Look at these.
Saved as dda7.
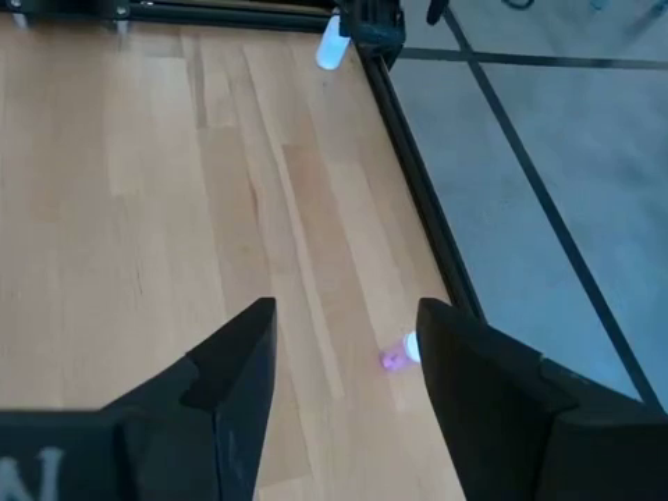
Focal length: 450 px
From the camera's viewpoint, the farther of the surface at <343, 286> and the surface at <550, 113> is the surface at <550, 113>.
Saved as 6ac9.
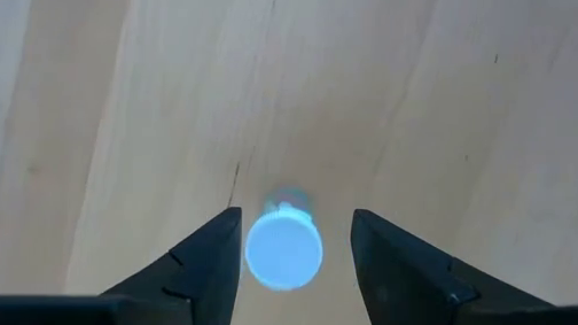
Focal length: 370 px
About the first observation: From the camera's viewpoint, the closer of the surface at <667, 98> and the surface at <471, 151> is the surface at <471, 151>.
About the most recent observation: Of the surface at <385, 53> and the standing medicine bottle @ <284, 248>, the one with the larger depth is the surface at <385, 53>.
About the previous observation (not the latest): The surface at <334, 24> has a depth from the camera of 2 feet.
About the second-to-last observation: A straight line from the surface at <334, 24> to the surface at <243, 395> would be 2 feet long.
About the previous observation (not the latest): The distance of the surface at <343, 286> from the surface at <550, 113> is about 7 feet.
